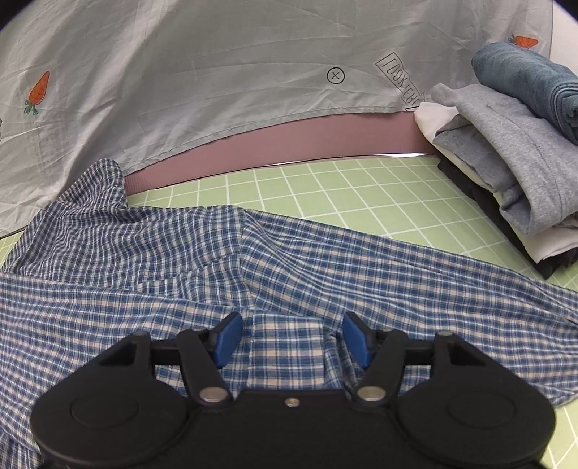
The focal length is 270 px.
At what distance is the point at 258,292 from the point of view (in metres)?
0.196

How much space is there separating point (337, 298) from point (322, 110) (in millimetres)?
286

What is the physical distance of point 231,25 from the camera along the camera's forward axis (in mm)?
238

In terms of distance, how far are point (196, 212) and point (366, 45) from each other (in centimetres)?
32.5

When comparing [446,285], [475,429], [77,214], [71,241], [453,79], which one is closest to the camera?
[475,429]

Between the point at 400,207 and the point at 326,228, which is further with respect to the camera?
the point at 400,207

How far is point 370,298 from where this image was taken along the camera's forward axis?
0.189 m

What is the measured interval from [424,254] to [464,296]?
2.13 inches

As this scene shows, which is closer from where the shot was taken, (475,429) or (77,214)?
(475,429)

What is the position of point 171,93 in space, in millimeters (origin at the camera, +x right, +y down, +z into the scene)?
(-161, -206, 280)

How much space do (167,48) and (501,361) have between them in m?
0.461

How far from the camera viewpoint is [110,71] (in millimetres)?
219

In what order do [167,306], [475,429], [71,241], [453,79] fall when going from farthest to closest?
[453,79], [71,241], [167,306], [475,429]

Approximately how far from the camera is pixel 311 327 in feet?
0.477

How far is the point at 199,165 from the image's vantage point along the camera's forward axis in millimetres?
341

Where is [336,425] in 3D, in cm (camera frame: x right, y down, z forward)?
(0.9, 3.5, 4.7)

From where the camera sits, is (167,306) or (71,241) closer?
(167,306)

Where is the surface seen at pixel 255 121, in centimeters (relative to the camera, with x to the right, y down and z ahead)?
(-5.4, -17.8, 33.6)

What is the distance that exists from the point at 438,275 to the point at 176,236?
23.0 centimetres

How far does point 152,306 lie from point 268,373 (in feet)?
0.291

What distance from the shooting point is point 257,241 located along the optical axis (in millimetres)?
215

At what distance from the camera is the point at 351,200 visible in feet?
0.976

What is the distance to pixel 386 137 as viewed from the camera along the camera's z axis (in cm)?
38.1
